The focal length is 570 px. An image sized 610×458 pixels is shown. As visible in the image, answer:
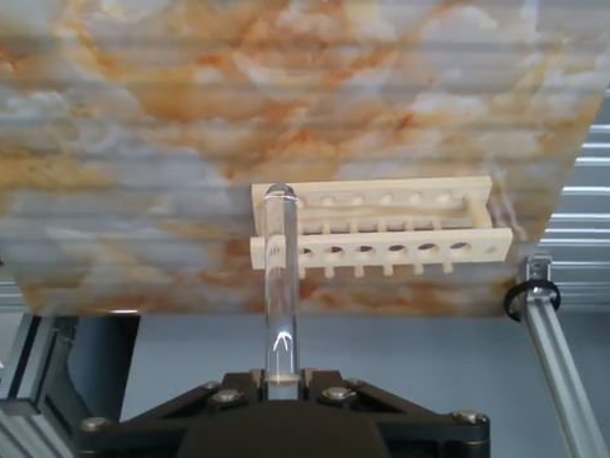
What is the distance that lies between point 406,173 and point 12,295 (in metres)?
0.484

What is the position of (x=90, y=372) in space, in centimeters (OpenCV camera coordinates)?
(-34.1, 22.7, 91.3)

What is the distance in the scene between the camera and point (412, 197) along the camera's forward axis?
22.64 inches

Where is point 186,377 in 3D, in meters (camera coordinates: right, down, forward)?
(-0.170, 0.212, 0.824)

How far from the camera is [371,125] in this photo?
52.1 centimetres

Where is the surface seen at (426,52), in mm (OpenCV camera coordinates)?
(99, -143, 470)

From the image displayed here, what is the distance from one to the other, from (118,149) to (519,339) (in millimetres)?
676

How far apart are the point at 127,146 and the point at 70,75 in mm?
81

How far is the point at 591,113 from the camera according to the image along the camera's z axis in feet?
1.717

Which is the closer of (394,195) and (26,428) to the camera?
(394,195)

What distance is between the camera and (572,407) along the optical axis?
590mm

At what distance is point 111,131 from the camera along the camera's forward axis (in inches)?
20.21

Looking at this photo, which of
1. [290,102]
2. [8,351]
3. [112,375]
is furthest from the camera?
[112,375]

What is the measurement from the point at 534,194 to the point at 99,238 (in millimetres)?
458

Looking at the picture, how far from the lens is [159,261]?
2.122 ft

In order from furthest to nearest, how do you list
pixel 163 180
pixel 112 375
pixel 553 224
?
pixel 112 375 > pixel 553 224 > pixel 163 180

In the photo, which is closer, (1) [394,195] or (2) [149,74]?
(2) [149,74]

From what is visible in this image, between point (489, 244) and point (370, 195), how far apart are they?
4.80 inches

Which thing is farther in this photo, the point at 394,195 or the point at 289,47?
the point at 394,195

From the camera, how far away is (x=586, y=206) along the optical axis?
24.16 inches

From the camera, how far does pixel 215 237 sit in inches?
24.49

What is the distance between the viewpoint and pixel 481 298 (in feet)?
2.372

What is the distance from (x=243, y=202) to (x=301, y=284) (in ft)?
0.496
